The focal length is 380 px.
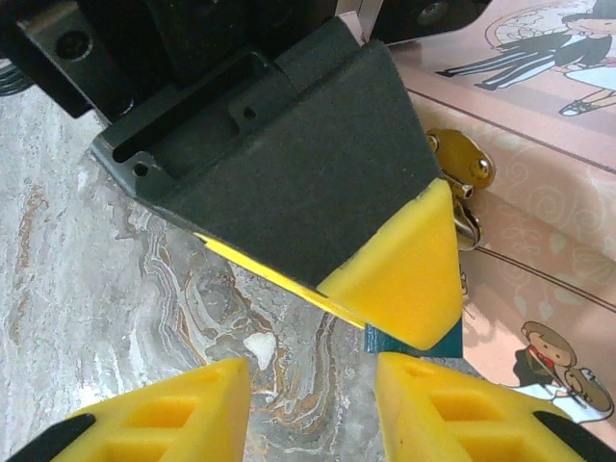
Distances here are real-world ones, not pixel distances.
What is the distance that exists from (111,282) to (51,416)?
8.2cm

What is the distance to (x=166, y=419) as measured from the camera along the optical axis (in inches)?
2.87

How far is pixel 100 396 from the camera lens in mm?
217

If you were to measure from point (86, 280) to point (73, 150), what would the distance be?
12.0cm

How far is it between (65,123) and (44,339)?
0.18 m

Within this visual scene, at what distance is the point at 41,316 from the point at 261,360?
15.1cm

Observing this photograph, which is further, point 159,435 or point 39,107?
point 39,107

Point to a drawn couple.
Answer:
(539,49)

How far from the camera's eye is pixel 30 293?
252 millimetres

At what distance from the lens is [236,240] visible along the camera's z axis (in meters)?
0.07

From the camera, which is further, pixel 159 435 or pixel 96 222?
pixel 96 222

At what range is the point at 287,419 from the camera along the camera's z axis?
0.659 ft

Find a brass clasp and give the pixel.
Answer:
[461, 164]

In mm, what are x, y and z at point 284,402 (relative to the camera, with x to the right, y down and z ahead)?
(-14, 94, 205)

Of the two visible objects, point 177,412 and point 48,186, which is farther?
point 48,186

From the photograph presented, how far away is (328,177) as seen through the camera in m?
0.07

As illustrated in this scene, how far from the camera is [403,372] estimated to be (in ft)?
0.26

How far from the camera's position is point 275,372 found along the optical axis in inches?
8.34

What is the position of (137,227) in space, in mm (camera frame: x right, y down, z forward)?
(-122, -2, 264)

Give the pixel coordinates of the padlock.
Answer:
[384,341]
